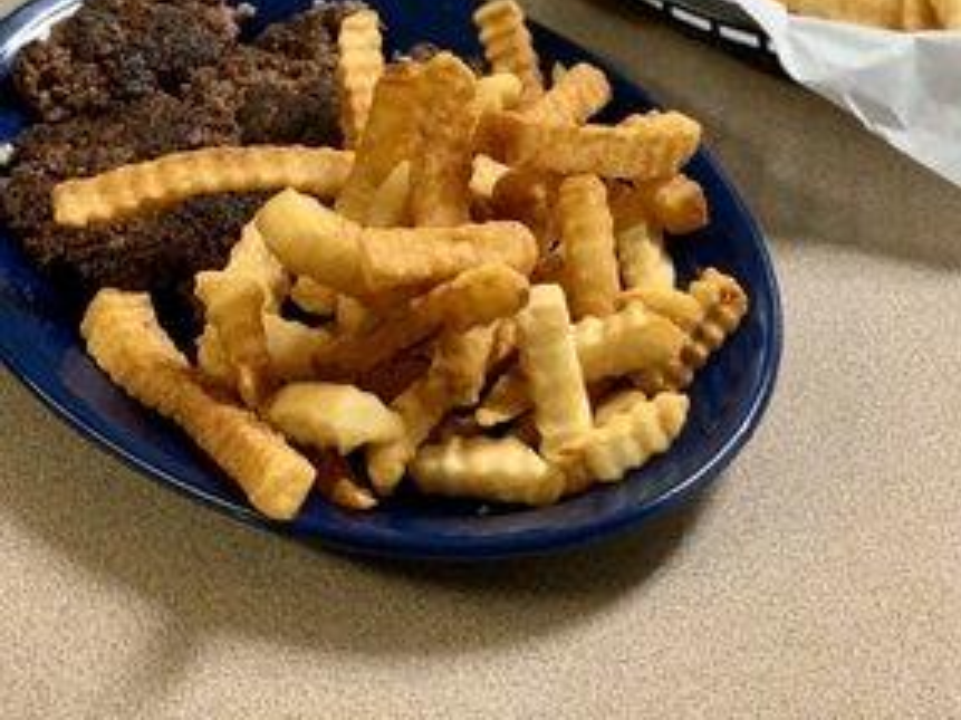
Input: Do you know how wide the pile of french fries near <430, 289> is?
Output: 180 mm.
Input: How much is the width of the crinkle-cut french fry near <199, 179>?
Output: 13 mm.
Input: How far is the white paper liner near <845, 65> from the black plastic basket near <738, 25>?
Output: 39 mm.
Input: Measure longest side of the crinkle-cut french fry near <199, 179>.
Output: 85 mm.
